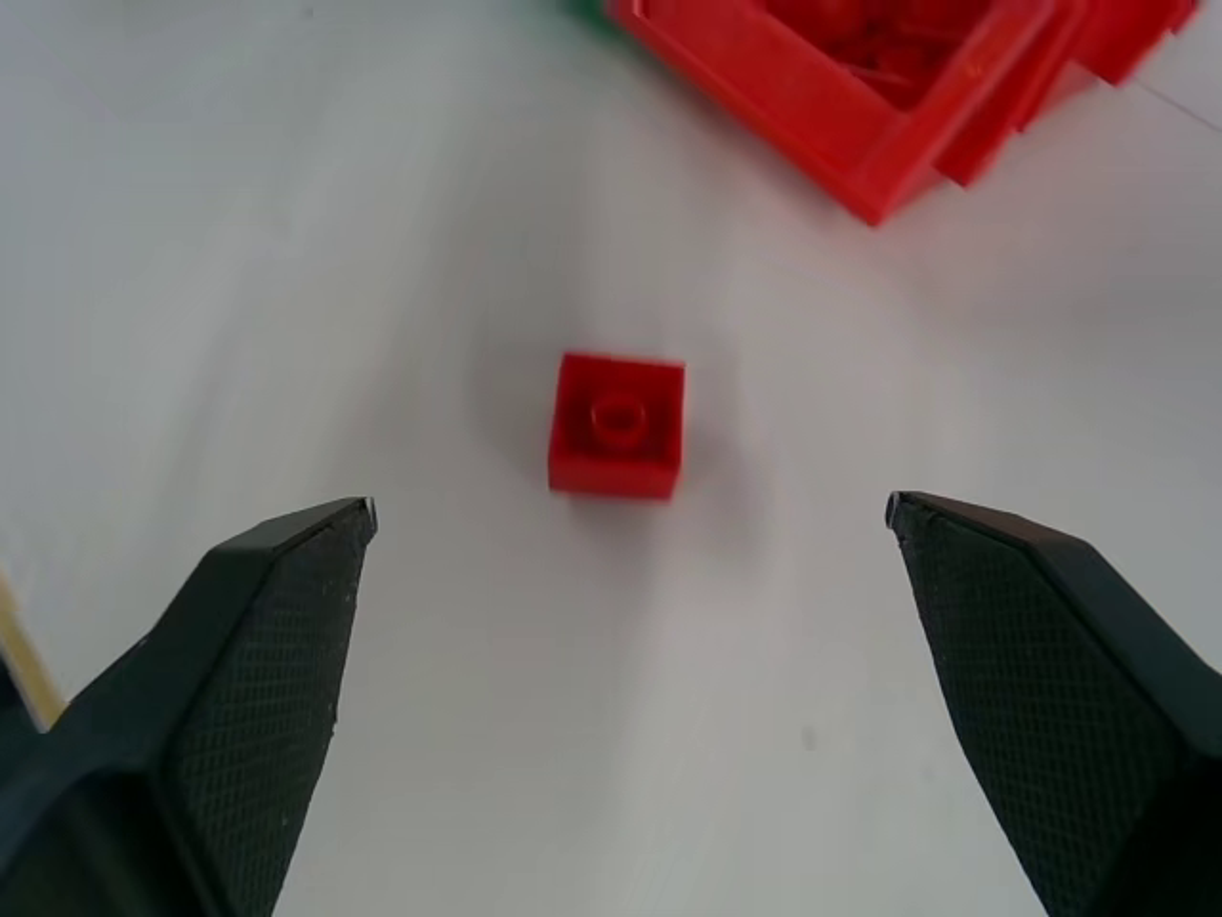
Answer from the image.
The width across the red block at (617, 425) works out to 3.2 cm.
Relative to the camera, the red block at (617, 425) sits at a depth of 19.1 cm.
